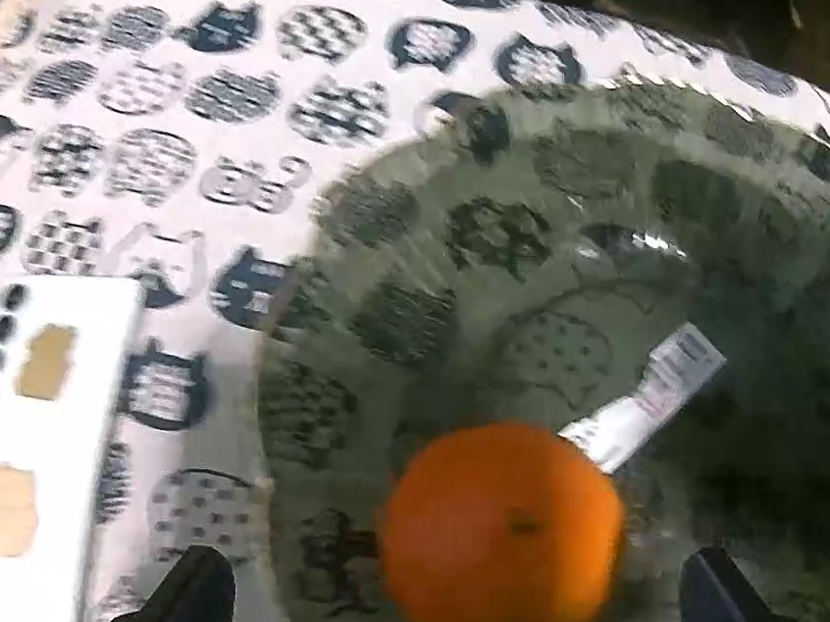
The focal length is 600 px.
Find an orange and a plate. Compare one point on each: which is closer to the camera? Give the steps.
Orange: at (497, 535), depth ≈ 13.5 cm
Plate: at (508, 264), depth ≈ 22.3 cm
Depths: 13.5 < 22.3
Closer to the camera: orange
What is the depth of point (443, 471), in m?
0.15
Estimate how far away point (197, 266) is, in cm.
21.4
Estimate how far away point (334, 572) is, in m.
0.17
